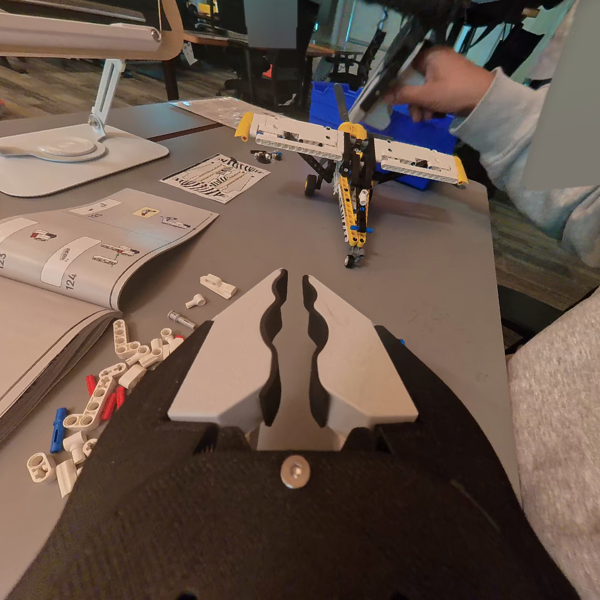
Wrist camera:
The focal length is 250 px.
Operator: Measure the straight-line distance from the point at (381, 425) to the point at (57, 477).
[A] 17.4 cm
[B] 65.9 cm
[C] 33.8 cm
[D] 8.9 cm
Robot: [A] 17.4 cm
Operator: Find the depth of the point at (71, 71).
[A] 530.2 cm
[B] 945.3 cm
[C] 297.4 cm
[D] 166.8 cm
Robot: [C] 297.4 cm
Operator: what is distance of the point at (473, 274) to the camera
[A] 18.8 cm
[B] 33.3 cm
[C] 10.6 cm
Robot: [B] 33.3 cm
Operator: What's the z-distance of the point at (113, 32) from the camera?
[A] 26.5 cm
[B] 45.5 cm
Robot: [A] 26.5 cm
